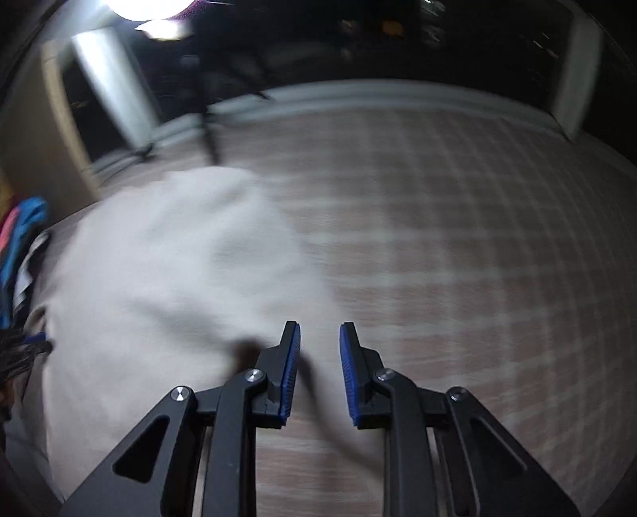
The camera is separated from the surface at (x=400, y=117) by 11.7 in.
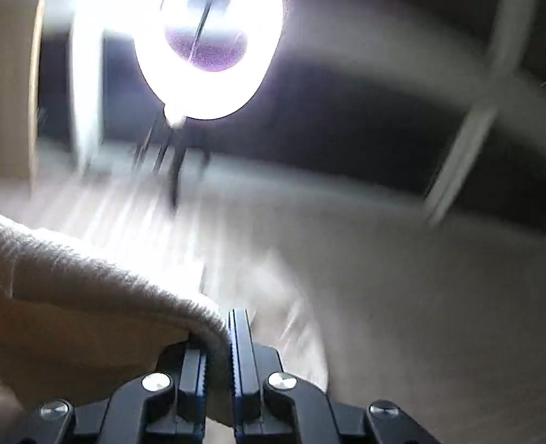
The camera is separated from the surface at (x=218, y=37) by 19.7 in.
